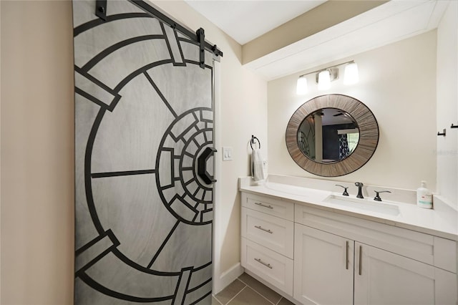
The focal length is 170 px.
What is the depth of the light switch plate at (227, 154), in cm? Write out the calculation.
Edges: (227, 146), (227, 160)
Physical span ≈ 13.4 cm
Span in pixels = 160 - 146 = 14 px
Depth = focal length · physical span / span in pixels = 170 · 13.4 / 14 = 162.7 cm
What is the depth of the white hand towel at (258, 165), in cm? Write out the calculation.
Edges: (257, 148), (259, 181)
Physical span ≈ 35.5 cm
Span in pixels = √((259 - 257)² + (181 - 148)²) = 33 px
Depth = focal length · physical span / span in pixels = 170 · 35.5 / 33 = 182.9 cm
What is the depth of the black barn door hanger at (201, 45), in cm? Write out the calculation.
Edges: (199, 28), (204, 67)
Physical span ≈ 31.1 cm
Span in pixels = √((204 - 199)² + (67 - 28)²) = 39 px
Depth = focal length · physical span / span in pixels = 170 · 31.1 / 39 = 135.6 cm
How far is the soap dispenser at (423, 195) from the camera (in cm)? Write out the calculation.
Edges: (424, 181), (424, 208)
Physical span ≈ 19.7 cm
Span in pixels = 208 - 181 = 27 px
Depth = focal length · physical span / span in pixels = 170 · 19.7 / 27 = 124.0 cm
